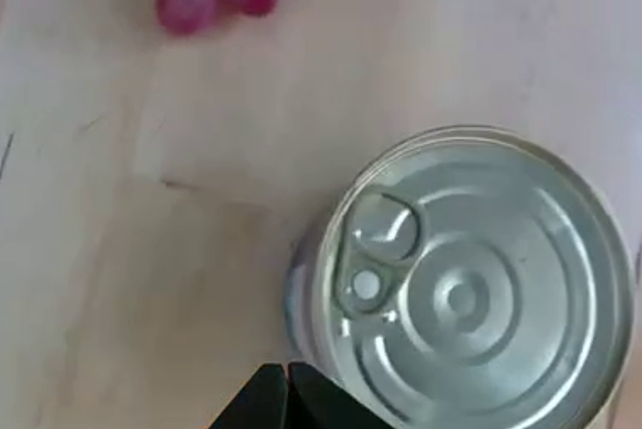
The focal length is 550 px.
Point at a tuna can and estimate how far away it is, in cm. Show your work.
Position in the image: (459, 297)
Edges: (345, 192), (612, 396)
Apparent size = √((612 − 345)² + (396 − 192)²) = 336 px
Physical size ≈ 8.4 cm
Depth = focal length × physical size ÷ apparent size = 550 × 8.4 ÷ 336 = 13.8 cm
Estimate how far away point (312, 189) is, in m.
0.172
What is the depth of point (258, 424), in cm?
7.9
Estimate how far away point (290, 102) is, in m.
0.172
